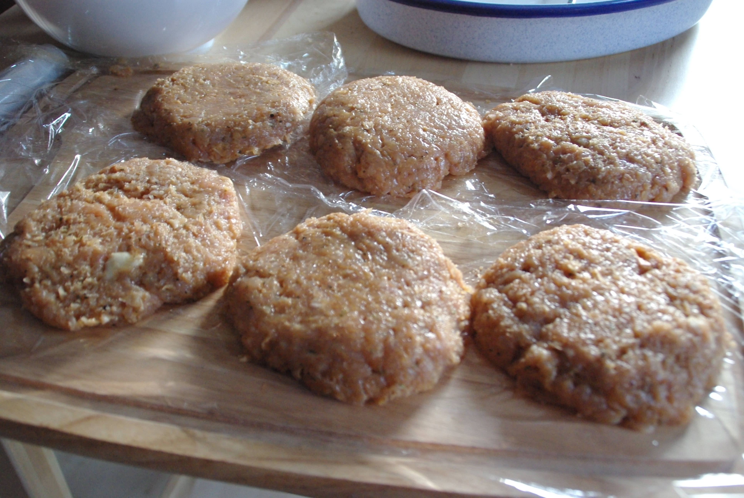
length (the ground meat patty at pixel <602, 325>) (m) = 0.095
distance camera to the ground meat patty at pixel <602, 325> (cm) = 27.1
